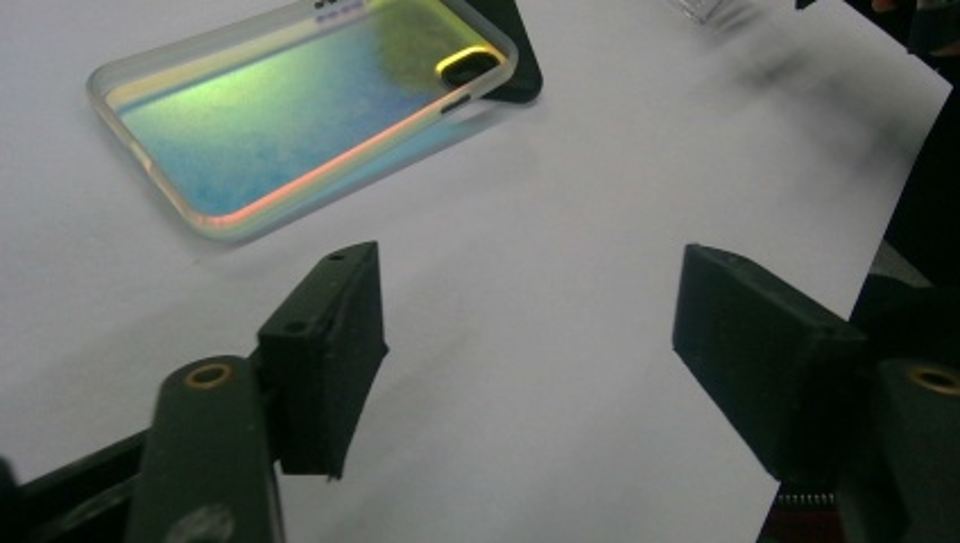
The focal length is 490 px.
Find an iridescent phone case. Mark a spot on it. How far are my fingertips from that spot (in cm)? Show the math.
Where the fingertips would meet: pixel (523, 280), depth ≈ 11.2 cm
Iridescent phone case: pixel (252, 109), depth ≈ 18.4 cm
Forward = object depth - fingertip depth = 18.4 - 11.2 = 7.2 cm
Right of the fingertips ≈ -9.5 cm
Down from the fingertips ≈ -6.3 cm
Straight-line distance = √(forward² + right² + down²) = √(7.2² + (-9.5)² + (-6.3)²) = 13.5 cm
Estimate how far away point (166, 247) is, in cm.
14.9
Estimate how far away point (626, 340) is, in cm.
18.9
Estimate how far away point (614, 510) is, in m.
0.155
